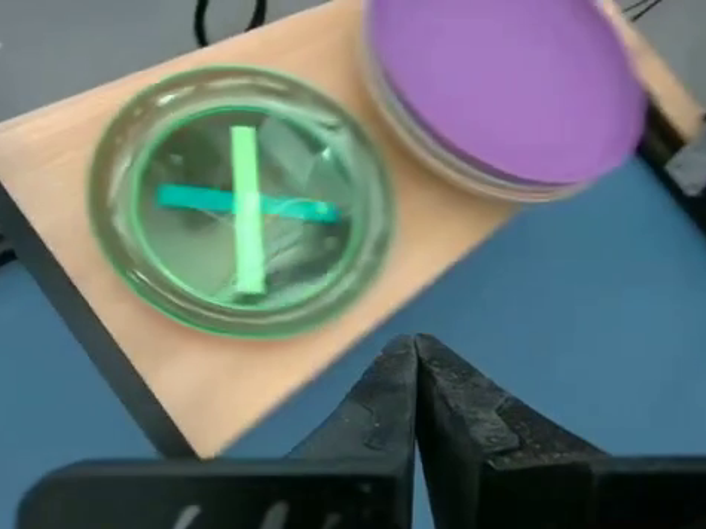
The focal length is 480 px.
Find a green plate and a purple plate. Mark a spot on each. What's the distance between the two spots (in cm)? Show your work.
Green plate: pixel (241, 205), depth ≈ 23.8 cm
Purple plate: pixel (509, 72), depth ≈ 28.3 cm
Gap across the image ≈ 16.8 cm
Depth gap = 28.3 - 23.8 = 4.5 cm
Total distance = √(gap across the image² + depth gap²) = √(16.8² + 4.5²) = 17.4 cm
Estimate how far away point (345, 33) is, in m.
0.307
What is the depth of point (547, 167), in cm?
26.4
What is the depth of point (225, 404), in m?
0.217
